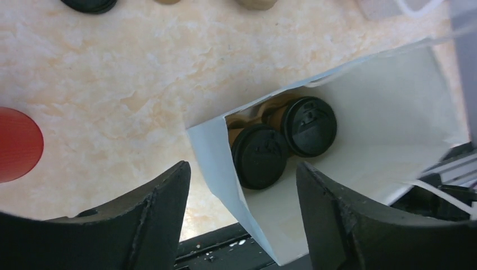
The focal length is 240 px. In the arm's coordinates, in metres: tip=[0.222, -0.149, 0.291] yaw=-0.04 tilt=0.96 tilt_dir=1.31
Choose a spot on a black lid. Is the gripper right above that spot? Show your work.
Black lid: pixel (259, 145)
Where the gripper would land: (192, 155)
Gap right in the image ≈ 0.070 m
Gap up in the image ≈ 0.015 m
Image right, in the arm's axes = (cos(yaw), sin(yaw)) = (cos(-0.04), sin(-0.04)) = (0.999, -0.040)
Image up, in the arm's axes = (-sin(yaw), cos(yaw)) = (0.040, 0.999)
Move = gap right × image right + gap up × image up = 0.070 × (0.999, -0.040) + 0.015 × (0.040, 0.999) = (0.071, 0.012) m
Goal = tip + move = (0.222, -0.149) + (0.071, 0.012) = (0.293, -0.137) m
Distance to move = √(0.071² + 0.012²) = 0.072 m
Lined up (within 0.02 m)? 0.072 ≥ 0.02, so no
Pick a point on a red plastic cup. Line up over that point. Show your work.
Red plastic cup: pixel (20, 132)
Where the gripper would land: (192, 155)
Gap right in the image ≈ -0.220 m
Gap up in the image ≈ 0.030 m
Image right, in the arm's axes = (cos(yaw), sin(yaw)) = (cos(-0.04), sin(-0.04)) = (0.999, -0.040)
Image up, in the arm's axes = (-sin(yaw), cos(yaw)) = (0.040, 0.999)
Move = gap right × image right + gap up × image up = -0.220 × (0.999, -0.040) + 0.030 × (0.040, 0.999) = (-0.219, 0.039) m
Goal = tip + move = (0.222, -0.149) + (-0.219, 0.039) = (0.003, -0.110) m
Distance to move = √((-0.219)² + 0.039²) = 0.222 m
Lined up to begin with (within 0.02 m)? 0.222 ≥ 0.02, so no
